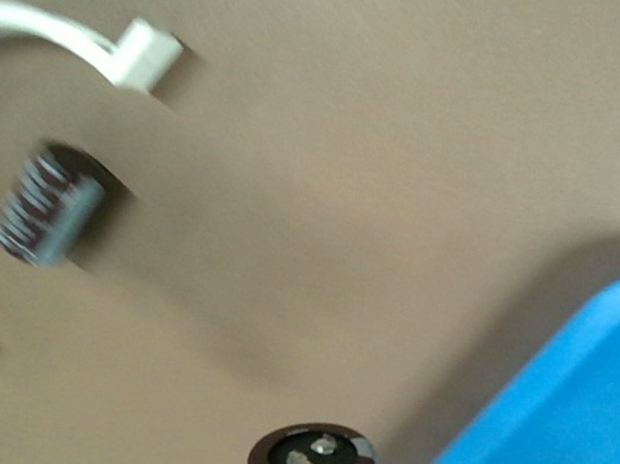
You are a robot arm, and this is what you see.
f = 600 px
The dark maroon capacitor seen at x=57, y=196: how long?
[1] 6.1 inches [2] 2.0 inches [3] 3.5 inches [4] 10.5 inches
Answer: 2
